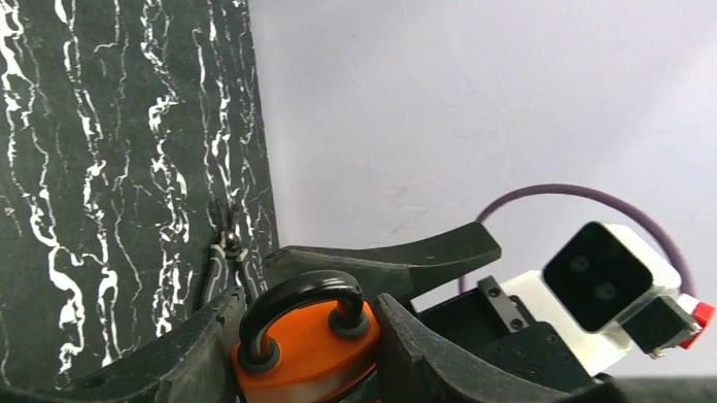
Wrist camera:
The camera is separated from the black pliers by 558 millimetres.
